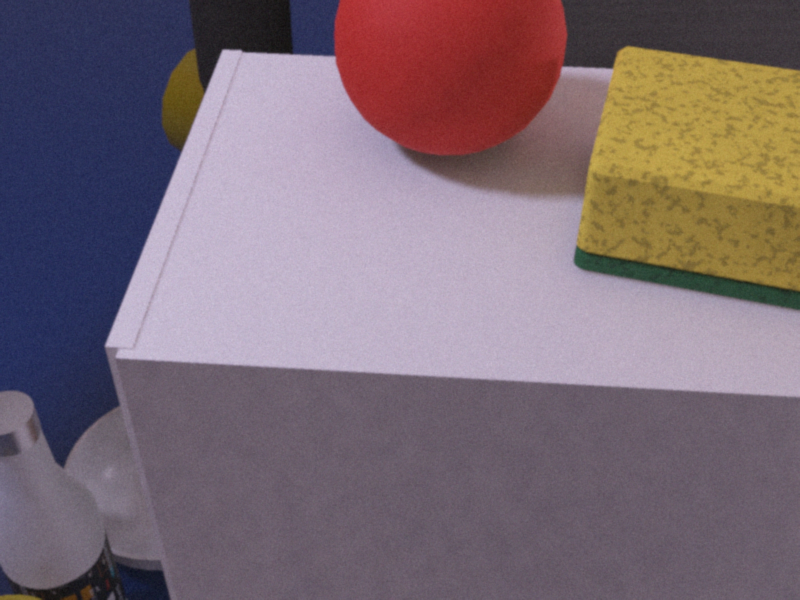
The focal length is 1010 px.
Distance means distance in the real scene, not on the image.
Work out how far pixel <794, 558> is from pixel <103, 505>. A rough figure will do.
55 centimeters.
Work out how far pixel <118, 479> is from pixel <209, 53>. A rough figure will do.
34 centimeters.
Work out how far pixel <221, 115> is from pixel <547, 127>. A rough figure will do.
11 centimeters.
Tell me the distance from the camera to pixel <460, 510>. A rough figure will do.
30 centimeters.
Distance from camera to pixel <103, 505> minus distance to pixel <547, 127>: what is it? A rough figure will do.
39 centimeters.
Please report the distance between the lens and pixel <209, 53>. A rough figure will do.
80 centimeters.
Depth estimate for pixel <118, 479>, please. A rough figure will do.
76 centimeters.
How far away from the viewer does pixel <221, 115> sit? A rough figure will do.
36 centimeters.
